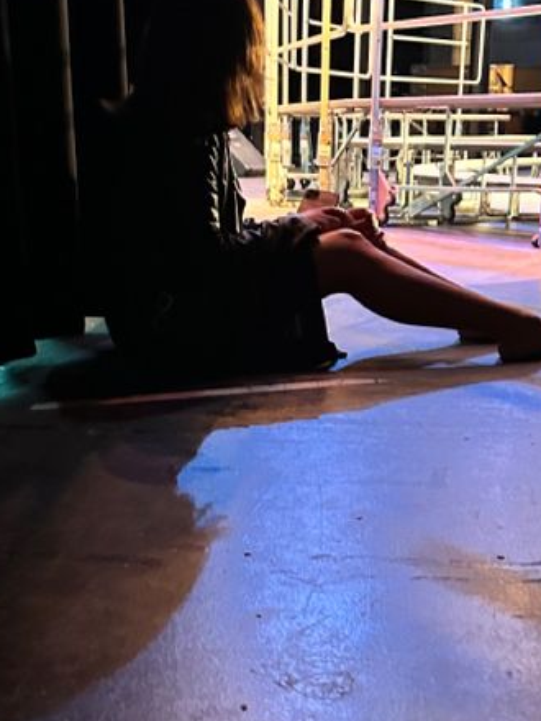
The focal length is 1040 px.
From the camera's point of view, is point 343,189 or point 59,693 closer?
point 59,693

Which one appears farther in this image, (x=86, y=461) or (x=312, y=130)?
(x=312, y=130)

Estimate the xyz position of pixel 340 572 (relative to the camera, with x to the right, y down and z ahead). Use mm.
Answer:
(75, 228, 1090)

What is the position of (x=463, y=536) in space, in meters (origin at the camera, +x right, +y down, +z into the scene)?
(0.23, 0.21, 1.19)

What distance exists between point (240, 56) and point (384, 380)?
0.61 m

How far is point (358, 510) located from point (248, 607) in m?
0.30

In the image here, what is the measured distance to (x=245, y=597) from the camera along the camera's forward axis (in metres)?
1.04

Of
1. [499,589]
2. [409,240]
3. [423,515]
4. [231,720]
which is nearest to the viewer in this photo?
[231,720]

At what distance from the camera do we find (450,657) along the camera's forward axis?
0.91 m

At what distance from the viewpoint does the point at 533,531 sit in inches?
47.3

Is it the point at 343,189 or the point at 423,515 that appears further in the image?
the point at 343,189

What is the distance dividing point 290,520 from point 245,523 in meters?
0.06

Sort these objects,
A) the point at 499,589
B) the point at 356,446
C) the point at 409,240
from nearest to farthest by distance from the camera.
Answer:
the point at 499,589
the point at 356,446
the point at 409,240

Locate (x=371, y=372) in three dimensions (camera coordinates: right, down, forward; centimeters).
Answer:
(19, 3, 199)

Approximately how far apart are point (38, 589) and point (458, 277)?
229 centimetres

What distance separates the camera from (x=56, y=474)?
1418 millimetres

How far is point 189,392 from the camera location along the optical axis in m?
1.86

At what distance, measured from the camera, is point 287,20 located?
18.6 ft

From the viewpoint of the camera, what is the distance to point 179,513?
128 centimetres

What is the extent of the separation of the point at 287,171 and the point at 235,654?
17.9 feet

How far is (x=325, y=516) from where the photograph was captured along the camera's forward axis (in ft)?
4.11

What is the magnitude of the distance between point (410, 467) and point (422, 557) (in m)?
0.31

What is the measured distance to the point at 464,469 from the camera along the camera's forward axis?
1420 millimetres
